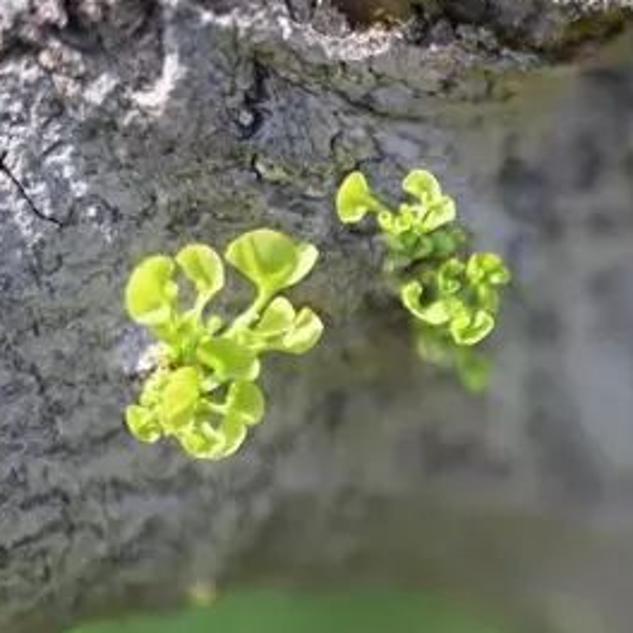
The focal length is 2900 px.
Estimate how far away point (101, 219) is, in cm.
37.8
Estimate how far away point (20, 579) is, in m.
0.386
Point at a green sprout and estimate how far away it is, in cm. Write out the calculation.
Position in the image: (216, 346)
Edges: (173, 437), (267, 228)
Size in pixels = √((267 − 173)² + (437 − 228)²) = 229 px
Real size ≈ 2.9 cm
Depth = focal length × real size / size in pixels = 2900 × 2.9 / 229 = 36.7 cm
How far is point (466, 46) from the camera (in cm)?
38.8
